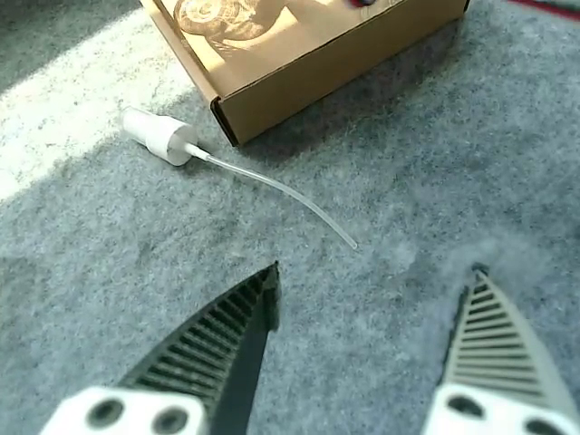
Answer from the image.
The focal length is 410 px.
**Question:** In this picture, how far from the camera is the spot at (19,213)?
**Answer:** 234 mm

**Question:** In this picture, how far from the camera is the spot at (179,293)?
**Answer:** 204 mm

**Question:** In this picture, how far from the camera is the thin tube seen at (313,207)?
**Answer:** 208 mm

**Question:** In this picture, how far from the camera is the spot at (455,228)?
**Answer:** 193 mm

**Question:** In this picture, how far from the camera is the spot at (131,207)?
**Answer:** 224 mm

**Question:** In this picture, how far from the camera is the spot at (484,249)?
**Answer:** 189 mm

